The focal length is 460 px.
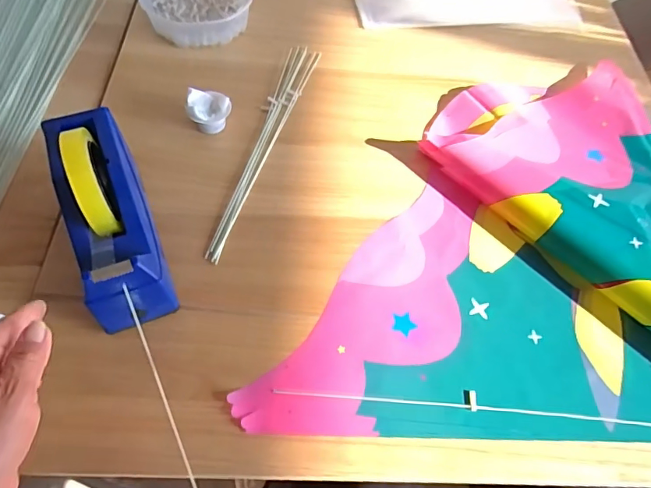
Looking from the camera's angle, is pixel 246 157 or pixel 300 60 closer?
pixel 246 157

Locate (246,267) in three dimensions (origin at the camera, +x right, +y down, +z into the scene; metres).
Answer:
(-0.084, 0.025, 0.487)

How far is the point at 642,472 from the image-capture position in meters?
0.408

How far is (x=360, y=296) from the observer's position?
0.478 meters

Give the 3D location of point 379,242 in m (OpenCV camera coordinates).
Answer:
(0.060, -0.001, 0.514)

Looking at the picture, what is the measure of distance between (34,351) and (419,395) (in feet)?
1.041

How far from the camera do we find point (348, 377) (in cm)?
43.5

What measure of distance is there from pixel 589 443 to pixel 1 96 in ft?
2.545

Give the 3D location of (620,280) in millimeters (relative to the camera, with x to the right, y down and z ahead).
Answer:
(306, 37, 479)

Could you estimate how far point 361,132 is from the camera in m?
0.604

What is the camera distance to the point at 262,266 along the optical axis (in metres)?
0.490

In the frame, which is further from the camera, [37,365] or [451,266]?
[451,266]

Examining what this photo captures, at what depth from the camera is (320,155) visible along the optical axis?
0.576 meters

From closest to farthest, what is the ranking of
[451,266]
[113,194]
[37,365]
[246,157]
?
1. [37,365]
2. [113,194]
3. [451,266]
4. [246,157]

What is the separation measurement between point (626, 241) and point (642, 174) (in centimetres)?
12.3

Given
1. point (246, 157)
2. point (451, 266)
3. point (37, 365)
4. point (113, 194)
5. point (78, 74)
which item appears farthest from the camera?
point (78, 74)

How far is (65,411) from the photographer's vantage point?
377 millimetres

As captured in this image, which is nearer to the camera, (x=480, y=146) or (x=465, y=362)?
(x=465, y=362)

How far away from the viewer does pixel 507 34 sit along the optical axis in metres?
0.752

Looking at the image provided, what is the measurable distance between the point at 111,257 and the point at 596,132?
60.1 cm

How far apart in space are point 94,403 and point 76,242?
0.459 feet

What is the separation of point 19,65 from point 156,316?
1.467ft

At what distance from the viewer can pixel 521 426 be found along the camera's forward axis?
0.426 meters
